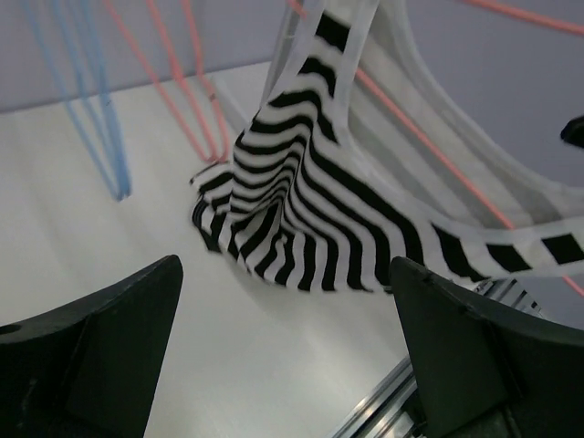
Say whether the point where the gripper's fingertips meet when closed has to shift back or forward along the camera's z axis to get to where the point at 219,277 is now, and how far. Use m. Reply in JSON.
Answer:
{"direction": "forward", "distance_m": 0.412}

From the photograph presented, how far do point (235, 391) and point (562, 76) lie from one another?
693 millimetres

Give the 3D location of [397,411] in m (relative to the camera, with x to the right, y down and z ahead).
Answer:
(0.159, 0.291, 0.540)

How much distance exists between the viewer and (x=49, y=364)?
2.71 inches

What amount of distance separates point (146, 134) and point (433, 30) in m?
0.584

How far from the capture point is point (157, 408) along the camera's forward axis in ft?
1.466

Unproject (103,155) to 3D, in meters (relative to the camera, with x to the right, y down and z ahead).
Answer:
(-0.326, -0.115, 0.607)

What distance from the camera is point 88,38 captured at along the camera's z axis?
57.4 cm

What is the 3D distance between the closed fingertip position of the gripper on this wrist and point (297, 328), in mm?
437

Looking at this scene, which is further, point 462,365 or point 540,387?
point 462,365

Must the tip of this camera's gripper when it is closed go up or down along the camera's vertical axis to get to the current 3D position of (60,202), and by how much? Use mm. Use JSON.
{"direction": "up", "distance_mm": 50}

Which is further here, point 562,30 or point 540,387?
point 562,30

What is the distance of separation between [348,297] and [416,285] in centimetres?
50.8

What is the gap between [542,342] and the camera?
0.064 meters

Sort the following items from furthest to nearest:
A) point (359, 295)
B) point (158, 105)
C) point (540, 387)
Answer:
point (158, 105), point (359, 295), point (540, 387)

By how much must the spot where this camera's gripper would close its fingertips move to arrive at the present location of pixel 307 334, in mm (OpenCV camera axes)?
(25, 157, 411)

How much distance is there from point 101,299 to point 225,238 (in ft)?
1.574

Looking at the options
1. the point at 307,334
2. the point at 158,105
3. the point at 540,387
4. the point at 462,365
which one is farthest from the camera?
the point at 158,105

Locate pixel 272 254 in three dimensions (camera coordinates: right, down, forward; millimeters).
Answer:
(-33, 49, 555)

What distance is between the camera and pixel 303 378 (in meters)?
0.524

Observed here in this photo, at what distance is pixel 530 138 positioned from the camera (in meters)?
0.631

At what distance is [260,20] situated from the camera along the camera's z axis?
2.514ft

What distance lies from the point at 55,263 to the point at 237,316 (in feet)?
0.879

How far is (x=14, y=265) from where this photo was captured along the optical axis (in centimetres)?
47.7

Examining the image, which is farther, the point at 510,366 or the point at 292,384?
the point at 292,384

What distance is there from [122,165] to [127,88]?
7.56 inches

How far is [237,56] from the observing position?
0.814 meters
